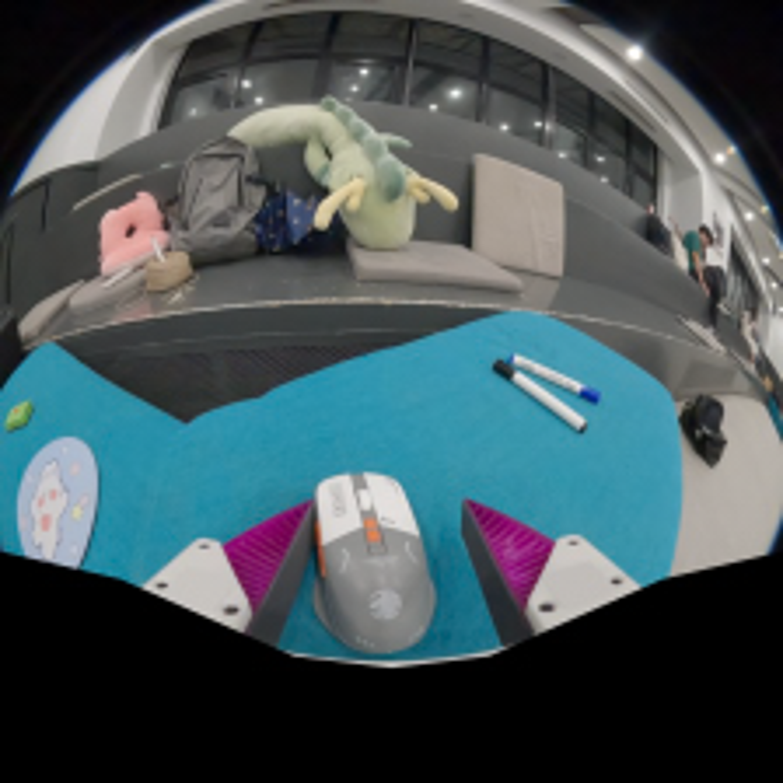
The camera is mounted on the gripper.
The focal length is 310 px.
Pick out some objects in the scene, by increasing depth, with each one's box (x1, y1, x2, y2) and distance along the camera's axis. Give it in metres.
1. white marker pen: [493, 360, 587, 433], 0.373 m
2. white marker pen: [507, 353, 601, 402], 0.385 m
3. brown pouch: [147, 252, 192, 294], 0.569 m
4. gray backpack: [168, 136, 266, 266], 0.667 m
5. green dragon plush toy: [227, 98, 458, 252], 0.671 m
6. gray cushion: [346, 241, 521, 290], 0.759 m
7. dark blue patterned bag: [255, 189, 346, 252], 0.777 m
8. gray cushion: [472, 154, 566, 276], 0.993 m

